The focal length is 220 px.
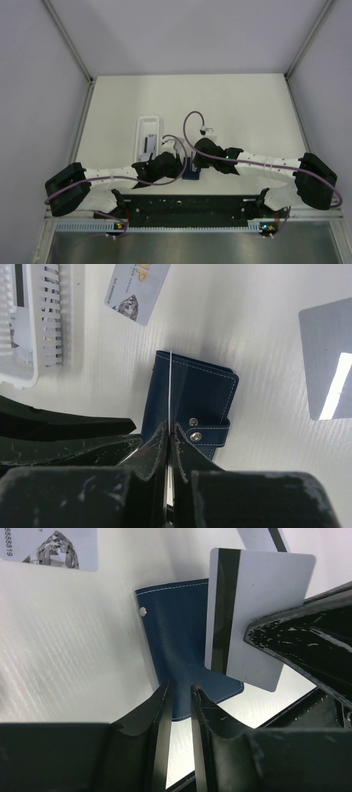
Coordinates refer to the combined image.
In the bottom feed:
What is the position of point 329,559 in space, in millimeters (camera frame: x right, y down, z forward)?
(186, -124, 262)

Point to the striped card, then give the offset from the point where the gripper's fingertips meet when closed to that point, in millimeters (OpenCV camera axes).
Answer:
(256, 591), offset (42, -57, -32)

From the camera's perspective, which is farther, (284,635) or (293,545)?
(293,545)

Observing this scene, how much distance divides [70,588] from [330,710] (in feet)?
1.128

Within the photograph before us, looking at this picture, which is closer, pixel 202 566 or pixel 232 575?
pixel 232 575

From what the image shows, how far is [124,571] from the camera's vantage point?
0.155 meters

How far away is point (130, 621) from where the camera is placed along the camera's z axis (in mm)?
161

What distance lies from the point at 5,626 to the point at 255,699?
0.731ft

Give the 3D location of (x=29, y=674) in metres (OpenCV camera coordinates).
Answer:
(-0.095, 0.009, 0.135)

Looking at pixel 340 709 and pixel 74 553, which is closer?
pixel 74 553

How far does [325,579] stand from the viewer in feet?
0.862

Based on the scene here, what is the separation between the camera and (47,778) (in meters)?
0.029

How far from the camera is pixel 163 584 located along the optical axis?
15.6 centimetres

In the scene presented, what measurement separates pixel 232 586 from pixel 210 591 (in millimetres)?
15

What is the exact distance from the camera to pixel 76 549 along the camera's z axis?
139 mm

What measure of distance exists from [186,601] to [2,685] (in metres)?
0.134

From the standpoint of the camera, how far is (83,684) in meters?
0.151

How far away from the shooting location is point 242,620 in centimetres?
13.0
